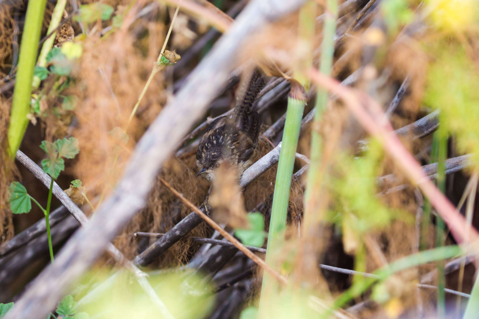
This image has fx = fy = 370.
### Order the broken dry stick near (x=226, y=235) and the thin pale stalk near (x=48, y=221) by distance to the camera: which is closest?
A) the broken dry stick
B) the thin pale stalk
A

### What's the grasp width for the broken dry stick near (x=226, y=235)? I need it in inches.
0.2 inches

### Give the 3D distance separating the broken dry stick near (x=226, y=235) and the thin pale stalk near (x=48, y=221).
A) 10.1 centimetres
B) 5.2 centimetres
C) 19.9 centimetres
C

